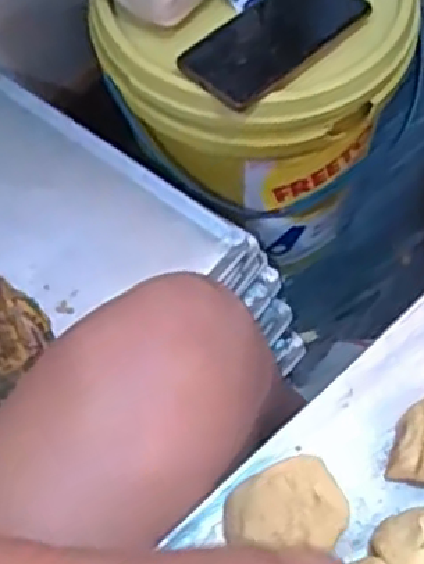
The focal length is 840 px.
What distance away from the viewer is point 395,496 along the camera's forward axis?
0.43 m

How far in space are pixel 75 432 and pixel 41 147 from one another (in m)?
0.45

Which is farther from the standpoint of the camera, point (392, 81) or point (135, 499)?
point (392, 81)

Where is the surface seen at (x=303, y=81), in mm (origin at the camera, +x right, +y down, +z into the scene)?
(77, -164, 726)

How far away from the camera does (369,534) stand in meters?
0.42

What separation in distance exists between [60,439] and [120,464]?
32 millimetres

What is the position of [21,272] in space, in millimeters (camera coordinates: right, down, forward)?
(-165, -5, 755)

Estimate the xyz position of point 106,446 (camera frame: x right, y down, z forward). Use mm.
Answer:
(-52, 81, 409)

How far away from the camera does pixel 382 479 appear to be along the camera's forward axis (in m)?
0.43

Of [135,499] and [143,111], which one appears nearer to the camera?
[135,499]

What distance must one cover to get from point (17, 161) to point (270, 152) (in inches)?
9.22

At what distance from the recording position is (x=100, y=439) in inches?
16.12

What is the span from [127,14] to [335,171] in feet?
0.77

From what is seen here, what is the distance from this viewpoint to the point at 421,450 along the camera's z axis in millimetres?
416

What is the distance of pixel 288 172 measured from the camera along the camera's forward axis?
79.8cm

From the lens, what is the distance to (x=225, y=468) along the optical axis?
16.99 inches

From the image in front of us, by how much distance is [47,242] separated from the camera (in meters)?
0.77

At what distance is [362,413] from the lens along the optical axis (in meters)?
0.46

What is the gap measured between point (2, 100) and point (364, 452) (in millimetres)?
548

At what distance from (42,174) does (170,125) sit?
0.431 feet
